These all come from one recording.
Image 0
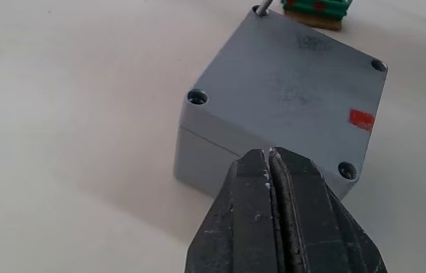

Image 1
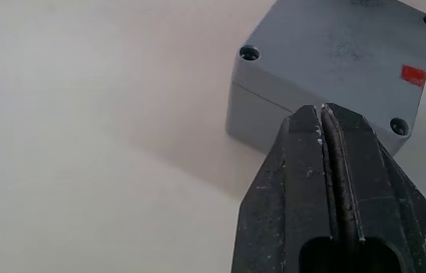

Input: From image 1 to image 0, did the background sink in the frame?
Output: Yes.
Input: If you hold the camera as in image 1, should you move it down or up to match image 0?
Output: Up.
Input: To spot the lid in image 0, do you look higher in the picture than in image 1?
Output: No.
